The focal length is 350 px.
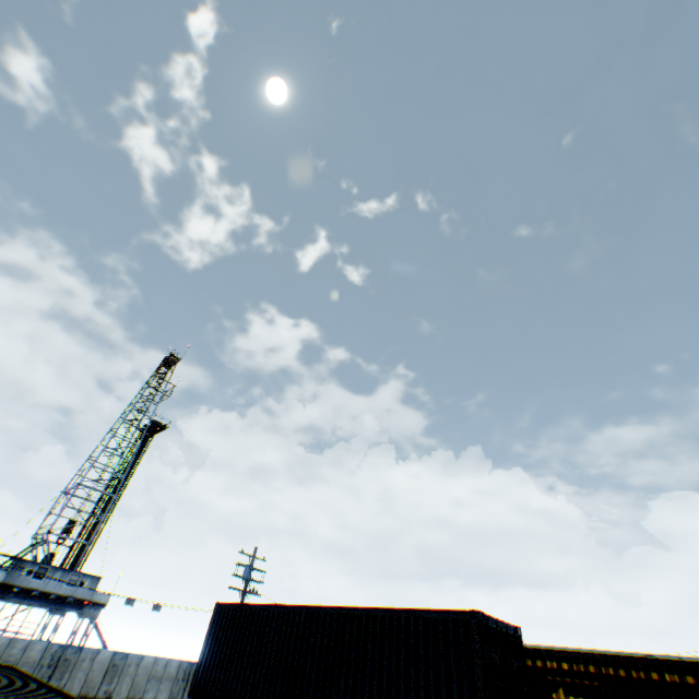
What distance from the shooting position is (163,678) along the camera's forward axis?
30.3 meters

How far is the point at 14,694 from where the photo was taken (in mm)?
9828

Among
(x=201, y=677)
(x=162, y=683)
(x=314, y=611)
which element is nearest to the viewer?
(x=314, y=611)

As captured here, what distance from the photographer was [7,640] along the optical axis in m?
24.7

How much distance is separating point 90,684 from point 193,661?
8406 millimetres

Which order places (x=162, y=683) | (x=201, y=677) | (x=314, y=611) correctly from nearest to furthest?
(x=314, y=611) < (x=201, y=677) < (x=162, y=683)

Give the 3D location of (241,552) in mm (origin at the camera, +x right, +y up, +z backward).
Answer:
(-7080, -13333, -23000)

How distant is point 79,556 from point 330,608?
41.1 m

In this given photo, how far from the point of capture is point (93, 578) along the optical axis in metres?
32.0

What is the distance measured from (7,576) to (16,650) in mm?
6005

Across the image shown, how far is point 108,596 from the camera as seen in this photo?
33.2m

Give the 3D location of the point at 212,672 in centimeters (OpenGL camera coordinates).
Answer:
(-525, -1237, -1339)

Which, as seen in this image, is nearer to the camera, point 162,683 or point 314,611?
point 314,611

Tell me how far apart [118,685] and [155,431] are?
24938mm

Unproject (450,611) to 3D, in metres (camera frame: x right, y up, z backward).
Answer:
(2.67, -6.92, -9.24)

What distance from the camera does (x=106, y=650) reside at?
1115 inches

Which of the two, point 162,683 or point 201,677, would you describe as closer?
point 201,677

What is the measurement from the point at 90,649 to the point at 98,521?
15.5m

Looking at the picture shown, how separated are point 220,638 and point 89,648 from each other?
23.7 meters

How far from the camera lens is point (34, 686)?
11344 mm

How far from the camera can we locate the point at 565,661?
42.2 ft

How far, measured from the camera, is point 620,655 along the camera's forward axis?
475 inches
